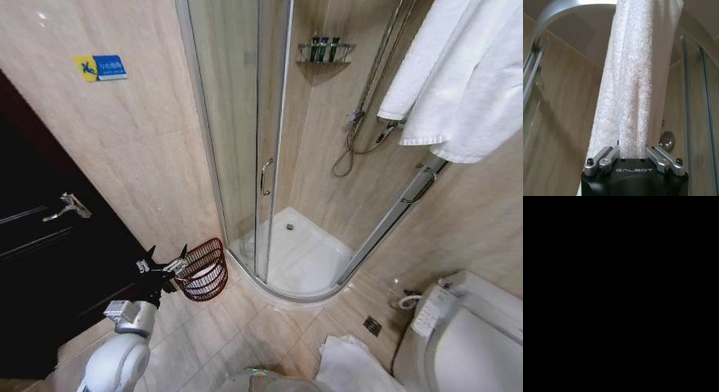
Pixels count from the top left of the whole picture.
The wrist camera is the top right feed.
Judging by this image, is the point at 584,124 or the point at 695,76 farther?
the point at 584,124

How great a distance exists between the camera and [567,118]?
0.968 meters

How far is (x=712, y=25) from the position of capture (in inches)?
28.41

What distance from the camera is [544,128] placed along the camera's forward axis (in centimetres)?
87.3

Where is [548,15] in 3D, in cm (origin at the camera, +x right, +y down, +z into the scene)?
(-25.3, -21.5, 47.1)

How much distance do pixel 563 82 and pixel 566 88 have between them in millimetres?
37

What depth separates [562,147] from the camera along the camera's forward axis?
911 mm

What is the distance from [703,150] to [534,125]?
35.97 inches

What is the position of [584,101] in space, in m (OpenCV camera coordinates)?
(-0.293, 0.021, 1.066)

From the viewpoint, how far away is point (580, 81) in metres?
1.084

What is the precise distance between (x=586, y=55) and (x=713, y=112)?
3.198 feet

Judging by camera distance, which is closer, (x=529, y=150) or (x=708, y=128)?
(x=708, y=128)

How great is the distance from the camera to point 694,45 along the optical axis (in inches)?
16.32

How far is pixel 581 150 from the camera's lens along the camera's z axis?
975mm

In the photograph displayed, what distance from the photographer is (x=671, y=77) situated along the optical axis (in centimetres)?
98.5

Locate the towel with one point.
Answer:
(634, 82)

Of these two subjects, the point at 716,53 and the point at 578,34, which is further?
the point at 578,34

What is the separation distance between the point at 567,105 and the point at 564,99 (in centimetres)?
4.1
